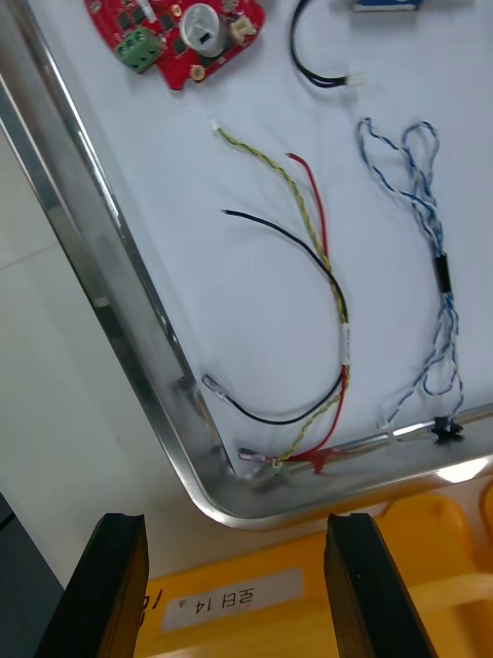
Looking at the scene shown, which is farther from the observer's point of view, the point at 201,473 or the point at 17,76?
the point at 201,473

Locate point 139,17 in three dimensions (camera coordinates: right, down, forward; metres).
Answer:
(-0.044, -0.139, 0.180)

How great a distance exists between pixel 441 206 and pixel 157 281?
0.150m

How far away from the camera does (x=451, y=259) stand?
0.204 metres

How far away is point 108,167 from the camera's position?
20.6 cm

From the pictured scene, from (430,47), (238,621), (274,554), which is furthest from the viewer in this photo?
(274,554)

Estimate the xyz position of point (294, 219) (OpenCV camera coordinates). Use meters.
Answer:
(0.029, -0.055, 0.205)

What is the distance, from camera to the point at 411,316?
0.704ft

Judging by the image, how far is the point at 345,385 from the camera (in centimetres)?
23.0

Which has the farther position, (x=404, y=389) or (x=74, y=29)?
(x=404, y=389)

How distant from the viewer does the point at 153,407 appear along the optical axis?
21.2 centimetres

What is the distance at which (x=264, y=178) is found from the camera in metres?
0.200

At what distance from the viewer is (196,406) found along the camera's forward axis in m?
0.237

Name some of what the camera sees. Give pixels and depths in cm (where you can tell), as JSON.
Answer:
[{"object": "metal tray", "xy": [113, 297], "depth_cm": 20.1}, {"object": "black cable", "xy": [292, 238]}, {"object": "round red circuit board", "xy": [174, 36], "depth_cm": 18.0}]

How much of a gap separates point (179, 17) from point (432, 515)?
11.53 inches

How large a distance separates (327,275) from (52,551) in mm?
274

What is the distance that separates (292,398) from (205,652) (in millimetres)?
142

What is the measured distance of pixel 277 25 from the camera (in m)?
0.180
